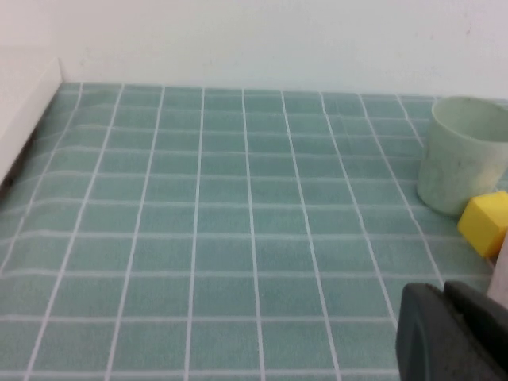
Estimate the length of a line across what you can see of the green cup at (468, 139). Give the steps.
Real size ≈ 11.1 cm
Opposite edges: (454, 215), (477, 99)
Apparent size = √((477 - 454)² + (215 - 99)²) = 118 px
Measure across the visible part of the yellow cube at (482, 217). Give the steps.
Real size ≈ 5.3 cm
Opposite edges: (482, 195), (482, 256)
Apparent size = 256 - 195 = 61 px
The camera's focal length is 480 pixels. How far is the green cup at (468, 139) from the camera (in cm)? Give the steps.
Depth = focal length × real size / apparent size = 480 × 11.1 / 118 = 45.2 cm
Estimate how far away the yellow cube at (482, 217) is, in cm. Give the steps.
Depth = focal length × real size / apparent size = 480 × 5.3 / 61 = 41.7 cm
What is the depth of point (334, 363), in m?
0.33
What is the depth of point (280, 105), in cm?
63.9
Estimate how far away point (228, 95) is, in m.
0.65
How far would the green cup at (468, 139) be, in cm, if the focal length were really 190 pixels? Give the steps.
Depth = focal length × real size / apparent size = 190 × 11.1 / 118 = 17.9 cm
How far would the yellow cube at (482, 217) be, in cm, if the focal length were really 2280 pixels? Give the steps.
Depth = focal length × real size / apparent size = 2280 × 5.3 / 61 = 198.1 cm
